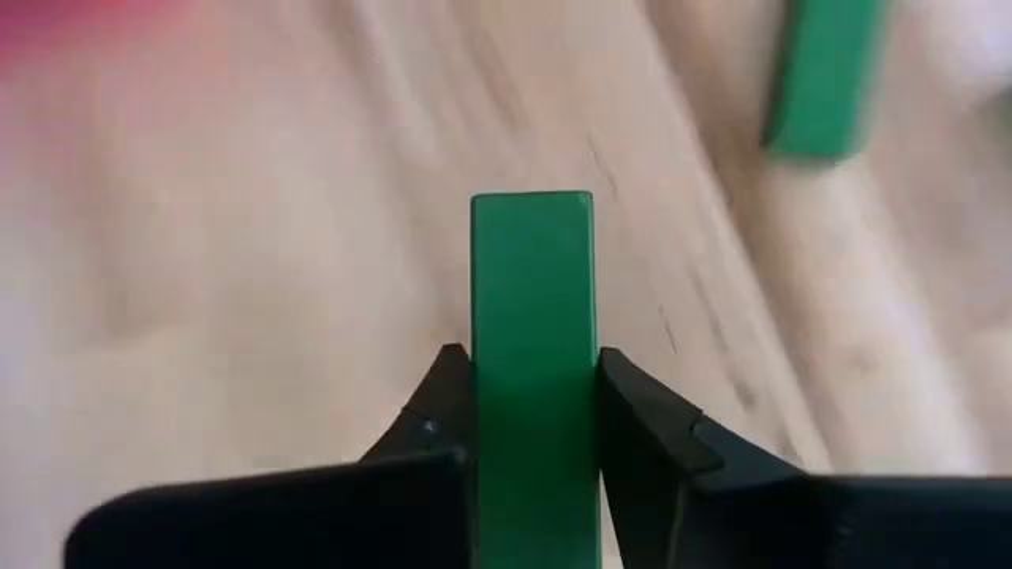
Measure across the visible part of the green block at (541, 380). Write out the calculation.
Real size ≈ 2.0 cm
Edges: (476, 382), (593, 379)
Size in pixels = √((593 − 476)² + (382 − 379)²) = 117 px
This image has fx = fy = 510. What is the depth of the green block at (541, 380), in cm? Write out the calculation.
Distance = focal length × real size / size in pixels = 510 × 2.0 / 117 = 8.7 cm
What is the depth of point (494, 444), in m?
0.066
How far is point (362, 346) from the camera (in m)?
0.159
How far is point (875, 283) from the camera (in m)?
0.155
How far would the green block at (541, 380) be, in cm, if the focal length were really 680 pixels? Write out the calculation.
Distance = focal length × real size / size in pixels = 680 × 2.0 / 117 = 11.6 cm
